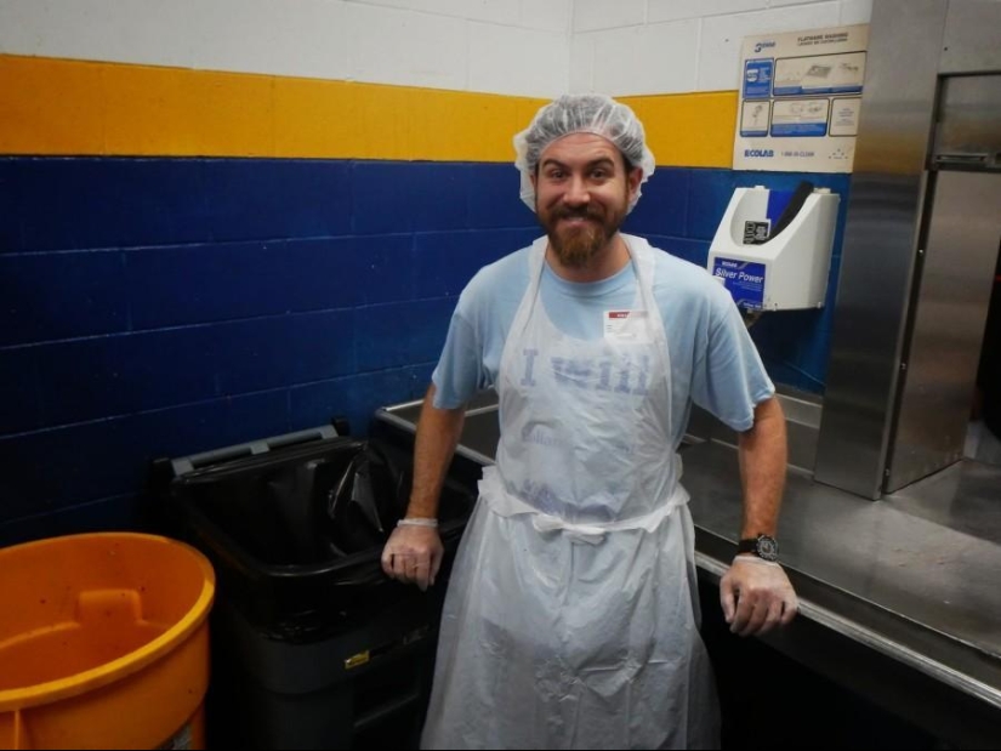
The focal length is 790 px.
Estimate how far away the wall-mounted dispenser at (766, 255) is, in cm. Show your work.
Opposite edges: (709, 248), (833, 248)
Physical size ≈ 27.6 cm
Apparent size = 833 - 709 = 124 px
Distance = focal length * physical size / apparent size = 790 * 27.6 / 124 = 175.8 cm
